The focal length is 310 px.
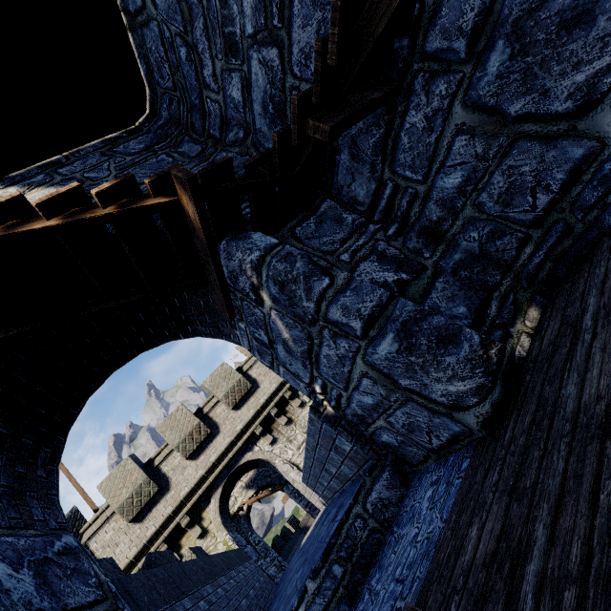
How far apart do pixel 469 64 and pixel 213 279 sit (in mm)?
2787

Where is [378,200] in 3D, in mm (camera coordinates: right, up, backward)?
(805, 1152, -3365)

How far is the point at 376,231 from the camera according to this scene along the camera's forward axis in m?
3.35

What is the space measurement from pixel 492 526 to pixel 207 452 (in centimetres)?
1289

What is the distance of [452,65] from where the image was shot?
230 cm

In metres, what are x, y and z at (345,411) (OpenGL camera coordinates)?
(0.49, -1.33, -3.81)

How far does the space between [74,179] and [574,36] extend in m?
4.98

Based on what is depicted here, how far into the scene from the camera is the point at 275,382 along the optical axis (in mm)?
14297

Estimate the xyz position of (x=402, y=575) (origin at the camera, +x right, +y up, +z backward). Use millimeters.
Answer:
(739, -2057, -2330)

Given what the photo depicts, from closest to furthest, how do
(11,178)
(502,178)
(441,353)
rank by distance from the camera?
1. (441,353)
2. (502,178)
3. (11,178)

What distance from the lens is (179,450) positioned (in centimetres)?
1208

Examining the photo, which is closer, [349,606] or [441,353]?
[441,353]

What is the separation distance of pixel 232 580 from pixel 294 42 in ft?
31.1

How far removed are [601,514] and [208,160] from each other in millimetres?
4774

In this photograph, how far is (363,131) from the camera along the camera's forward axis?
3.04 m

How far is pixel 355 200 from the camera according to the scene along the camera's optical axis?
351 centimetres

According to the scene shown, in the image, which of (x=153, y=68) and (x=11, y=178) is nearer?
(x=11, y=178)

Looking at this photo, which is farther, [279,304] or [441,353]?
[279,304]

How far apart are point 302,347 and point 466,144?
2.40 meters

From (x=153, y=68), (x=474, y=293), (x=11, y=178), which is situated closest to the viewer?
(x=474, y=293)

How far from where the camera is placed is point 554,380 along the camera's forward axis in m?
1.84

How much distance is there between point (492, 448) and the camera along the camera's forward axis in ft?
6.90

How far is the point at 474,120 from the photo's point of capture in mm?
2434
